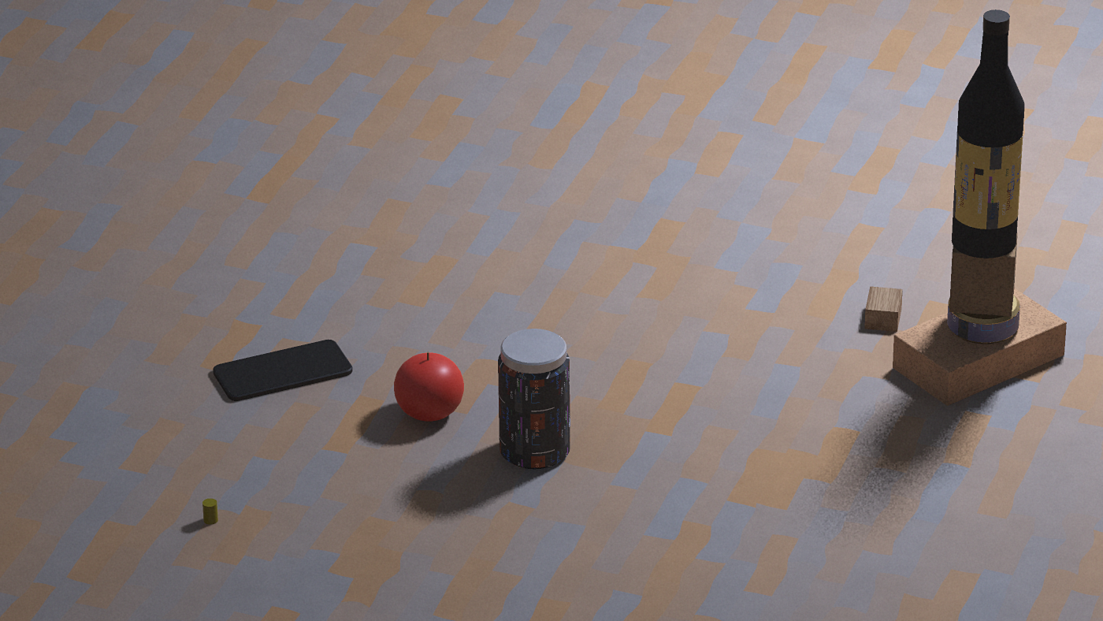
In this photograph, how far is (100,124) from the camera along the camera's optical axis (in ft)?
18.072

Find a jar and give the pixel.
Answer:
[534, 399]

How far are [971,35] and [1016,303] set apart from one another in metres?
0.806

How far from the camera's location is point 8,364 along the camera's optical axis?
503.0 cm

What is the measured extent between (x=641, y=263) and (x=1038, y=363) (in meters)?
0.526

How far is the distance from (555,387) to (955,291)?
50.9 cm

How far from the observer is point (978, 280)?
4.926 meters

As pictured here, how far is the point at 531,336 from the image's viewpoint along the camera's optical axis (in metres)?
4.803

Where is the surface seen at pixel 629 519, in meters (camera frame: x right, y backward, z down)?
(0.088, -4.753, 0.237)

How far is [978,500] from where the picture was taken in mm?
4779

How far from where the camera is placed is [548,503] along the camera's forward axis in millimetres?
4781

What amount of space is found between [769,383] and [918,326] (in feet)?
0.625

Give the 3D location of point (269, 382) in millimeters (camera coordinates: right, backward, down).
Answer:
(-335, -4978, 85)

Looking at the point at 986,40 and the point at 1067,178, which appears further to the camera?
the point at 1067,178

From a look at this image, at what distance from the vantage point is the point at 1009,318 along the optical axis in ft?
16.243

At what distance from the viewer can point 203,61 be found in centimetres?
564.8

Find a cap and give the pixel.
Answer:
[209, 511]
